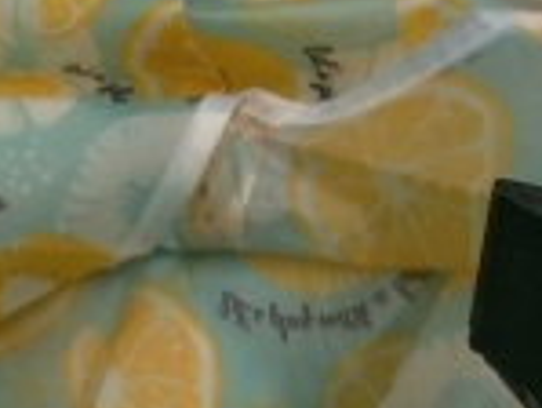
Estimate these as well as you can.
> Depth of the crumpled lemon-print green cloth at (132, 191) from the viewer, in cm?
16.3 centimeters.
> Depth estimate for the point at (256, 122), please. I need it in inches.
6.9 inches.
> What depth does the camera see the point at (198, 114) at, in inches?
6.6 inches.
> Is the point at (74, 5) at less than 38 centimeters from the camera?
Yes.
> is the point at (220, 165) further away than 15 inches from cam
No.
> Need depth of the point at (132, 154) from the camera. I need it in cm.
16.2 centimeters.
